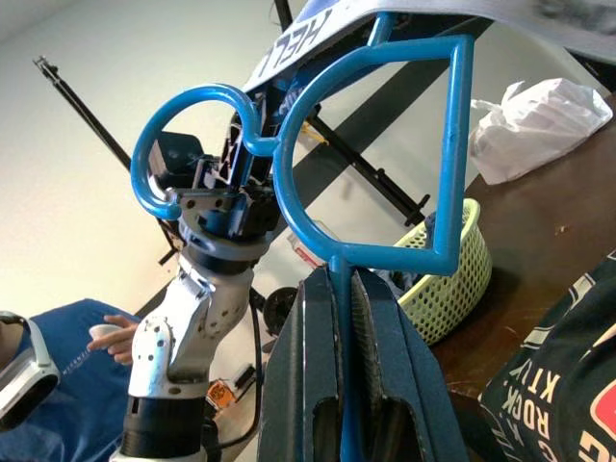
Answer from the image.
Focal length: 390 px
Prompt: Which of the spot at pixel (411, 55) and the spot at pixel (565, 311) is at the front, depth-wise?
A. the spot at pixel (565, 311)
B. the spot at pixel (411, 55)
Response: B.

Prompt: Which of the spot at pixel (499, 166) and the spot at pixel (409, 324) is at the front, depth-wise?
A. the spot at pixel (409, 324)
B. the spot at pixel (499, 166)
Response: A.

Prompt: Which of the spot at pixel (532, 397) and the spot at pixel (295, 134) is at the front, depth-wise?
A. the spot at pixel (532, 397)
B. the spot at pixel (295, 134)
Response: B.

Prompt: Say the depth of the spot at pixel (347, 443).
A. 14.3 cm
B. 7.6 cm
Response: B.

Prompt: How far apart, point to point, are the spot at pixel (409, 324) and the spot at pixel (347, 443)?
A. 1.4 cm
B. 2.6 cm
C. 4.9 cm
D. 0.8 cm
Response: B.

